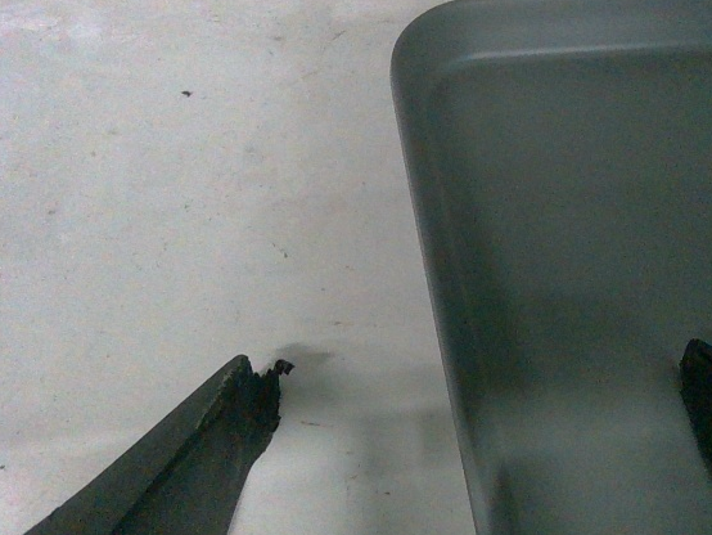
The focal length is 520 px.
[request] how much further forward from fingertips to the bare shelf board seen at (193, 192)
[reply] Looks like 1.7 inches.
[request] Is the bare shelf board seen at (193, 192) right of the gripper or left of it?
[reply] Left, that's it.
